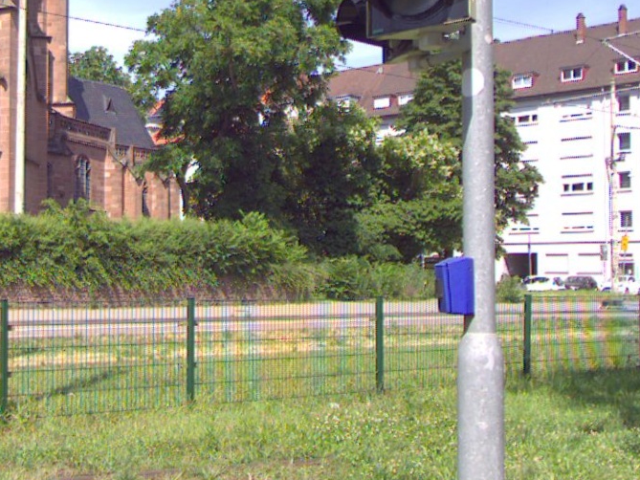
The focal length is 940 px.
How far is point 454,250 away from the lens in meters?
3.55

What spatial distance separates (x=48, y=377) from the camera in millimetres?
12048

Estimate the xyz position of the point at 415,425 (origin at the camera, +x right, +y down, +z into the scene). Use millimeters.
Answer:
(799, 1577, 8735)

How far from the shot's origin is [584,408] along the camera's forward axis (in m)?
10.0

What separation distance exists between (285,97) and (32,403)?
35076mm

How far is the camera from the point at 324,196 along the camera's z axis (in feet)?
167

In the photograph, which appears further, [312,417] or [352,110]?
[352,110]

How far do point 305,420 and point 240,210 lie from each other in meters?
30.1

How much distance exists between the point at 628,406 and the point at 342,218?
39553 millimetres

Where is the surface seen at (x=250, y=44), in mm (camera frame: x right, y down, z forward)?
(-2777, -7405, 37404)

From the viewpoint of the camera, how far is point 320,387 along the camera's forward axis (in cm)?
1119

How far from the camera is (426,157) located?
48827mm

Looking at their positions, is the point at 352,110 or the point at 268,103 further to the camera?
the point at 352,110

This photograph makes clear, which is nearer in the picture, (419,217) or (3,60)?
(3,60)

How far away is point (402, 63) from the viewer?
3812 millimetres

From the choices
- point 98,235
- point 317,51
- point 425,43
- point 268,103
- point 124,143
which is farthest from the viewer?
point 124,143

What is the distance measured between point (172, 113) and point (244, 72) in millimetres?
5209

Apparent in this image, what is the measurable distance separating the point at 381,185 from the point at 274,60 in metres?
9.93

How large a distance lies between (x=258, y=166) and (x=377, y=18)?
4069 centimetres

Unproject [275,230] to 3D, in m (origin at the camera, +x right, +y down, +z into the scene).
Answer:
(-1.96, -0.38, 40.52)

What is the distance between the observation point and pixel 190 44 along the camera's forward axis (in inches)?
1696

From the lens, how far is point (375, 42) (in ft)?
11.5

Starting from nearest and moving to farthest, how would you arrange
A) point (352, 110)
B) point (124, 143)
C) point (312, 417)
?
point (312, 417)
point (352, 110)
point (124, 143)
